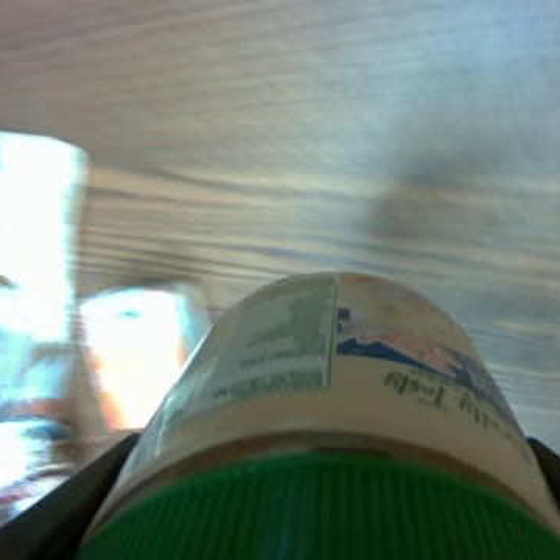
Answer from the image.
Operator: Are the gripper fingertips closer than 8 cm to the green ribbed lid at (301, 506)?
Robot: yes
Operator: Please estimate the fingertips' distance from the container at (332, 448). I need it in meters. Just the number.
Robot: 0.035
